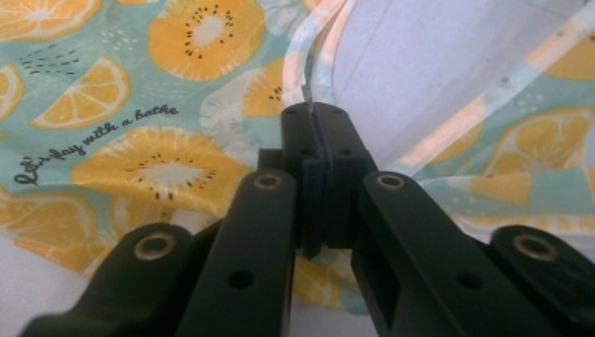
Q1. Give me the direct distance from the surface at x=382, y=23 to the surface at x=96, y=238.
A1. ~128 mm

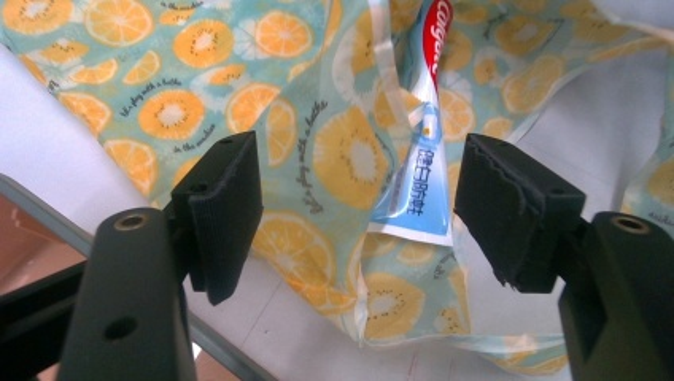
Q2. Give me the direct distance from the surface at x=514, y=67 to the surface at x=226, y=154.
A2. ~262 mm

